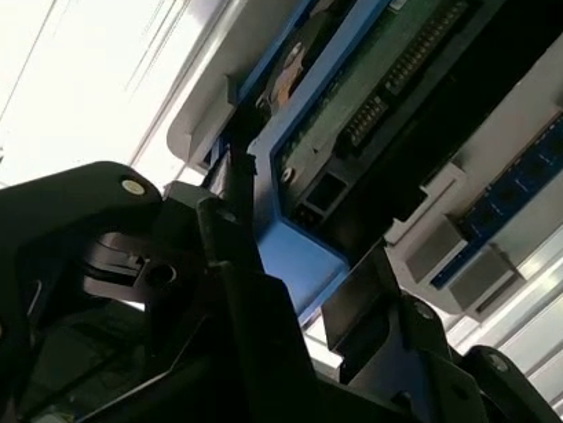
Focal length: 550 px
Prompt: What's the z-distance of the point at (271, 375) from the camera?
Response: 7.6 cm.

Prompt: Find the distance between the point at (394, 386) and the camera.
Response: Roughly 10.3 cm from the viewpoint.

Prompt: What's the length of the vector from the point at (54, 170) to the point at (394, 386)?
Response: Around 22.8 cm.

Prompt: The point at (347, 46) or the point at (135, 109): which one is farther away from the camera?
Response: The point at (135, 109) is further.

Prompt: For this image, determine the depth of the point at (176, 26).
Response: The point at (176, 26) sits about 24.8 cm away.

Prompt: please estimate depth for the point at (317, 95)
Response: Looks like 14.6 cm.

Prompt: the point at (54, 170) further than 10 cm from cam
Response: yes

